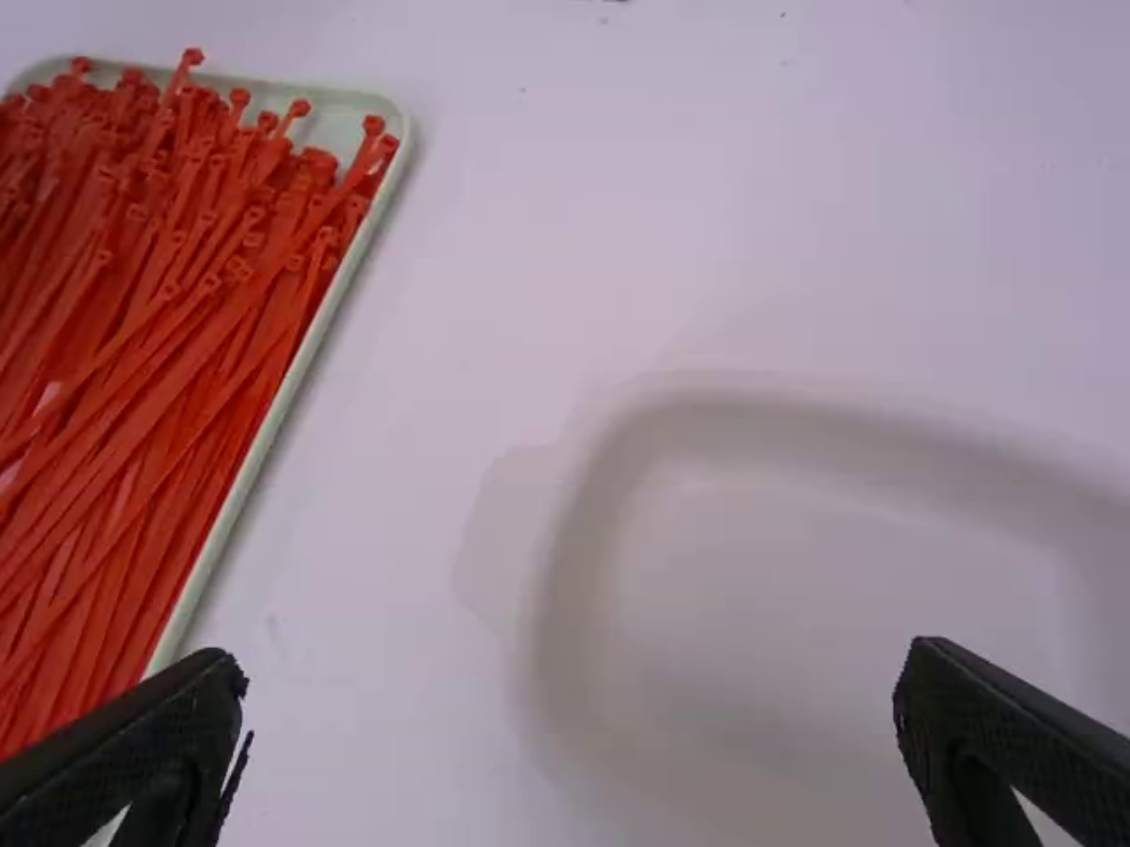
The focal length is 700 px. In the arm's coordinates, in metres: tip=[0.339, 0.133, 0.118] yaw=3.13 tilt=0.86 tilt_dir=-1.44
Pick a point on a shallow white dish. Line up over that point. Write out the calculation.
Shallow white dish: at (795, 565)
Where the gripper would land: (646, 707)
Error right in the picture ≈ 0.053 m
Error up in the picture ≈ 0.046 m
Picture right, in the arm's axes = (cos(yaw), sin(yaw)) = (cos(3.13), sin(3.13)) = (-1.000, 0.012)
Picture up, in the arm's axes = (-sin(yaw), cos(yaw)) = (-0.012, -1.000)
Move = error right × picture right + error up × picture up = 0.053 × (-1.000, 0.012) + 0.046 × (-0.012, -1.000) = (-0.054, -0.045) m
New position = tip + move = (0.339, 0.133) + (-0.054, -0.045) = (0.285, 0.088) m
Length of the move = √((-0.054)² + (-0.045)²) = 0.070 m
Lined up before the move (within 0.02 m)? 0.070 ≥ 0.02, so no
